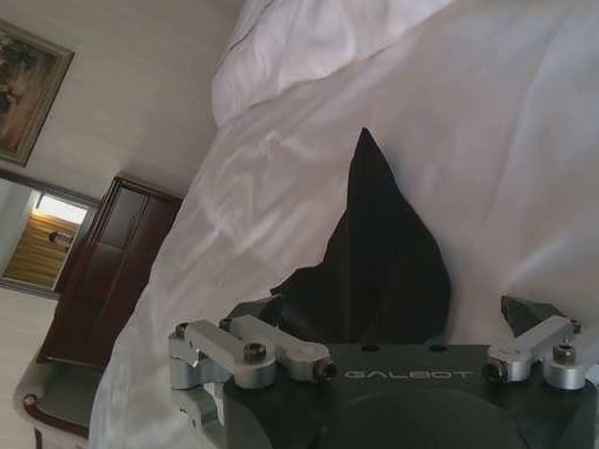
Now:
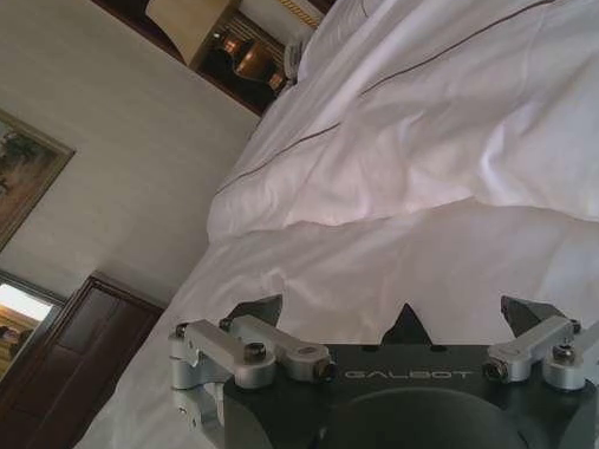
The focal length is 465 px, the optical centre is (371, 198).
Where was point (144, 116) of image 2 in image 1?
[136, 7]
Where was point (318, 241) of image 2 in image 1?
[310, 96]
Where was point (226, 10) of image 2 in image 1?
out of view
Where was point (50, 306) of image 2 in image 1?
[85, 209]
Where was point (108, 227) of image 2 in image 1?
[123, 128]
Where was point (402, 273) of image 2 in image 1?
[388, 103]
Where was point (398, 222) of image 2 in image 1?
[387, 56]
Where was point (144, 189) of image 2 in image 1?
[152, 86]
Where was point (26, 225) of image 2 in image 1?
[44, 133]
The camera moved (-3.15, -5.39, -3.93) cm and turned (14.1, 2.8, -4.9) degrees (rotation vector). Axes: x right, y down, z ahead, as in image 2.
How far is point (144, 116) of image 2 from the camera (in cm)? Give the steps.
In image 1: (136, 7)
Lens distortion: small
Corrected for the turn = (136, 7) rotated by (-14.1, -2.8, 4.9) degrees = (137, 109)
Parallax in x = 137 − 144 = -7 px, too small to triangulate
Depth ≈ 327.9 cm
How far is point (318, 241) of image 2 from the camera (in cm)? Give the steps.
In image 1: (310, 96)
Lens distortion: small
Corrected for the turn = (310, 96) rotated by (-14.1, -2.8, 4.9) degrees = (292, 206)
Parallax in y = 206 − 241 = -35 px
Pixels from centre = 206 − 198 = 8 px
Depth = (focal length × move down − pixels from centre × move ahead) ÷ parallax = (465 × (-5.39) − 8 × (-3.93)) ÷ (-35) = (-2506.35 − (-31.44)) ÷ (-35) = -2474.91 ÷ (-35) = 70.7 cm
